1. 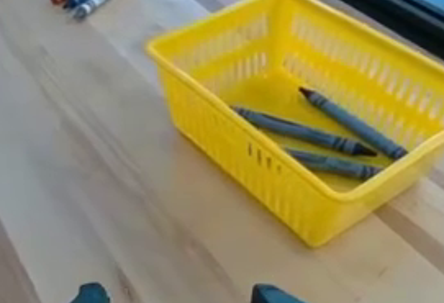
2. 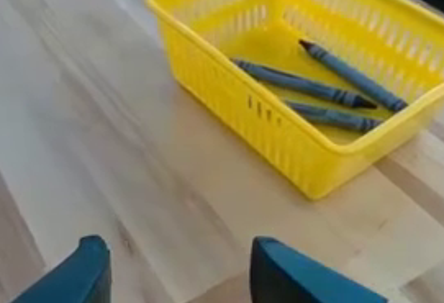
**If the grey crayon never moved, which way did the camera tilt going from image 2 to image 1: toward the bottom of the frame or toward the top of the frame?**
toward the top of the frame

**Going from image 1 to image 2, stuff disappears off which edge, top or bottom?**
top

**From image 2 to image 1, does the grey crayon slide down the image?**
yes

